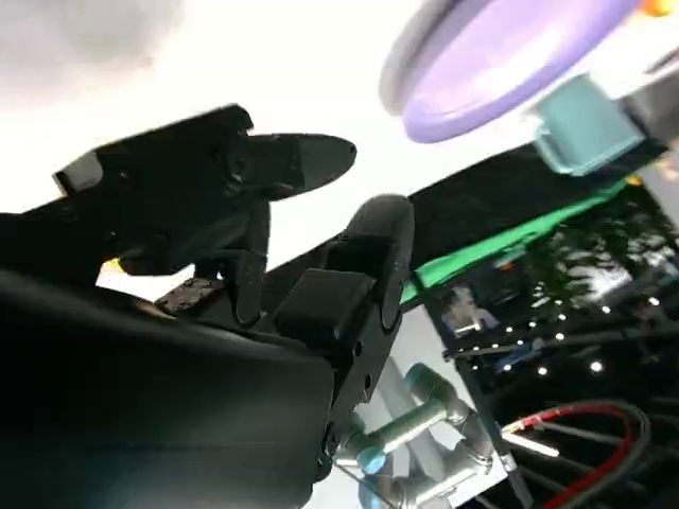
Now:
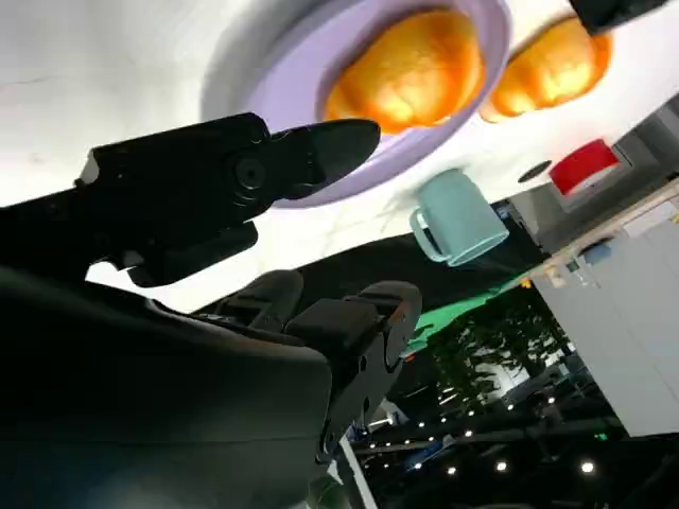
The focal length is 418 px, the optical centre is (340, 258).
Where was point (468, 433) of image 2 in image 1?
[559, 336]
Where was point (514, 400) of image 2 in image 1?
[611, 302]
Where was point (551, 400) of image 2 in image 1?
[653, 300]
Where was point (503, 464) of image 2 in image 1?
[598, 365]
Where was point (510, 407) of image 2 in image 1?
[607, 309]
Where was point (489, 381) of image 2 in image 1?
[583, 284]
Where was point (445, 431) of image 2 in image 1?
[534, 334]
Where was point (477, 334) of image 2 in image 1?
[571, 237]
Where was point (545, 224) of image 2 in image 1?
[660, 112]
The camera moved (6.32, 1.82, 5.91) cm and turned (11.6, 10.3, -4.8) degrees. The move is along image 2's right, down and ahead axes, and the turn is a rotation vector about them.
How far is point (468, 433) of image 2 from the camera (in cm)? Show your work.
In image 1: (559, 336)
Lens distortion: small
With the camera's turn undone = (559, 336) rotated by (-11.6, -10.3, 4.8) degrees = (470, 434)
Shift in x = 470 − 468 = 2 px, too small to triangulate
Depth by eye ≈ 455.5 cm
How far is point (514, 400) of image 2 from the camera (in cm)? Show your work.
In image 1: (611, 302)
Lens distortion: small
With the camera's turn undone = (611, 302) rotated by (-11.6, -10.3, 4.8) degrees = (516, 401)
Shift in x = 516 − 514 = 2 px, too small to triangulate
Depth by eye ≈ 438.2 cm
